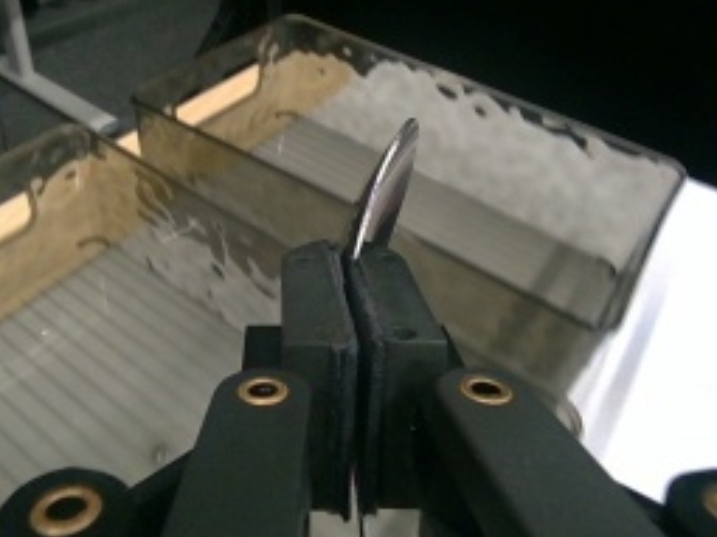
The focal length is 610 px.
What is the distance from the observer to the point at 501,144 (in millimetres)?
389

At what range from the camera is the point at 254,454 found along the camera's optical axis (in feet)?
0.201

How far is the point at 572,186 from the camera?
38.3 cm

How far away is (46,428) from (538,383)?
214 millimetres

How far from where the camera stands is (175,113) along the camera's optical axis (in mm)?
353

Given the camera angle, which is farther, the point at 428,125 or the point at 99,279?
the point at 428,125

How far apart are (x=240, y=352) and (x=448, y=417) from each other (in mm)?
241

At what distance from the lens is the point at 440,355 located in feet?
0.269

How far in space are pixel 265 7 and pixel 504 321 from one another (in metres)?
1.211

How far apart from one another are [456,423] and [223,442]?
0.025 m

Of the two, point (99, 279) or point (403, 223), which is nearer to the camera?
point (99, 279)

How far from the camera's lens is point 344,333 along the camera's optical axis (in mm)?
83

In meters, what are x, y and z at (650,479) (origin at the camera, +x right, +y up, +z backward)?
(0.130, -0.095, -0.295)

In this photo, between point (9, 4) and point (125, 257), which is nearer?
point (125, 257)

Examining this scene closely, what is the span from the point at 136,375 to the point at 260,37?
0.784 feet

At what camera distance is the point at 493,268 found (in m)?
0.377

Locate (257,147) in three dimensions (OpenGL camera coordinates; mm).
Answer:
(-72, 86, -425)

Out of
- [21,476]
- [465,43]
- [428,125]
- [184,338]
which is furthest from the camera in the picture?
[465,43]

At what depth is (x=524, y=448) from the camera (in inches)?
2.52

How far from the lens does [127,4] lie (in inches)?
81.53

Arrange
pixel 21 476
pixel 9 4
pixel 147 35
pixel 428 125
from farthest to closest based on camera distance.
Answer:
pixel 147 35 > pixel 9 4 > pixel 428 125 > pixel 21 476

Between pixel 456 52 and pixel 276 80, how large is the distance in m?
0.691

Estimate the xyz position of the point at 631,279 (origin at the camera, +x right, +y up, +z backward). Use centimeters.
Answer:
(11.5, -0.5, -27.7)
